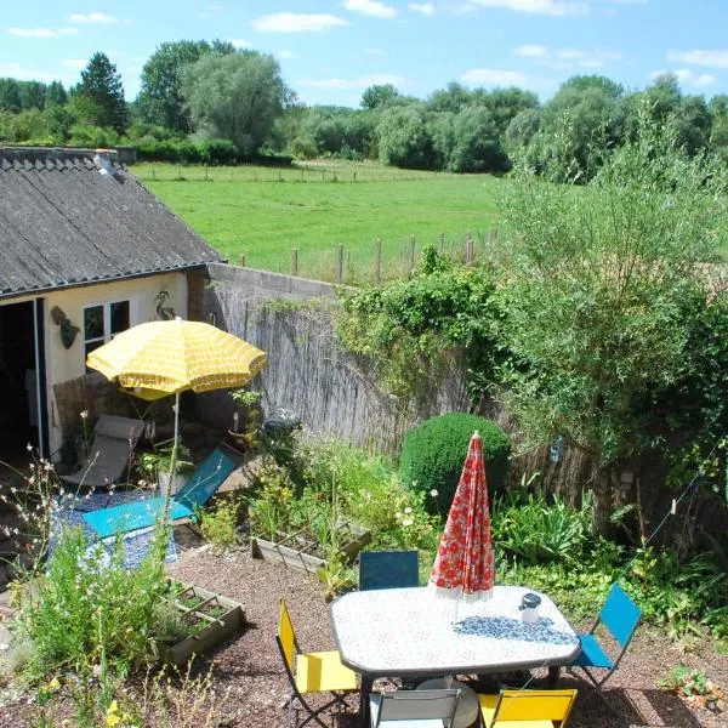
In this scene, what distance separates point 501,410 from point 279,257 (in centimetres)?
1236

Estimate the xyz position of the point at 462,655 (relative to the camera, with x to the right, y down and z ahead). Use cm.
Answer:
(62, 183, 486)

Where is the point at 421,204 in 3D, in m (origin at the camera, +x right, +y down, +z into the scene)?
(2.68, -7.41, 35.94)

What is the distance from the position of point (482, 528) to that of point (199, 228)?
2041 cm

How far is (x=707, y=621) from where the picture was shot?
264 inches

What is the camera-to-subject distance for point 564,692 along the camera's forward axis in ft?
14.5

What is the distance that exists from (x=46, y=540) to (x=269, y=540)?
209 centimetres

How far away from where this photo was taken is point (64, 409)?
9.88m

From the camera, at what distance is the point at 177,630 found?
5758 mm

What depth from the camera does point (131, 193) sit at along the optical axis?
11719 mm

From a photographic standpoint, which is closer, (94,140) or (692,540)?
(692,540)

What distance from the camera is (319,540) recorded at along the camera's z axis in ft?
24.8

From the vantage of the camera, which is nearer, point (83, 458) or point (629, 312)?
point (629, 312)

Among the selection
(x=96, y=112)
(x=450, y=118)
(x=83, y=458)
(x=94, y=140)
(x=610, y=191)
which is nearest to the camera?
(x=610, y=191)

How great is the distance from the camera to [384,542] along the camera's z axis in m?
7.74

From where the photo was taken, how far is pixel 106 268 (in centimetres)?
991

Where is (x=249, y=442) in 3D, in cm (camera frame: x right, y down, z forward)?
(-144, 98, 973)

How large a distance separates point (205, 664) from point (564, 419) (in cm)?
389

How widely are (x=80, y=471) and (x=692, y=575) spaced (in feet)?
22.7

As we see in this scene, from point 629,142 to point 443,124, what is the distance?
50214 millimetres

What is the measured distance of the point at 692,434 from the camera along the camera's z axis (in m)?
7.23

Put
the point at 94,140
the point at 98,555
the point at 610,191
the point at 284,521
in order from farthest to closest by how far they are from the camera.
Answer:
1. the point at 94,140
2. the point at 284,521
3. the point at 610,191
4. the point at 98,555

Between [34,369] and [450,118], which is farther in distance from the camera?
[450,118]
